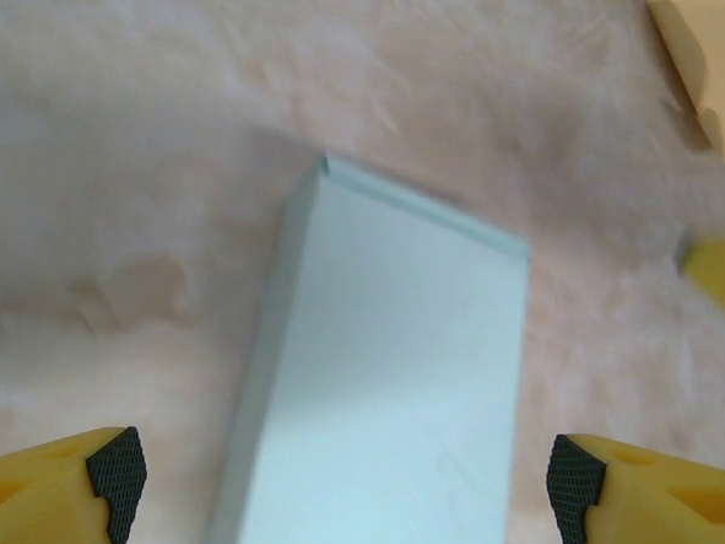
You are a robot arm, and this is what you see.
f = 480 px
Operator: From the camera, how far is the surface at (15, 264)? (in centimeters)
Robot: About 15.6 cm from the camera.
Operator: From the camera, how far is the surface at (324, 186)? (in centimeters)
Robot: About 17.2 cm from the camera.
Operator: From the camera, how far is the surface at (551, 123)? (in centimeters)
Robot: About 30.3 cm from the camera.
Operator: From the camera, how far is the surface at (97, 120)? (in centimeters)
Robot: About 17.6 cm from the camera.
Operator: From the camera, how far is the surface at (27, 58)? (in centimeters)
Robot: About 16.8 cm from the camera.
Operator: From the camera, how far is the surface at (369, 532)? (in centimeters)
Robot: About 15.7 cm from the camera.
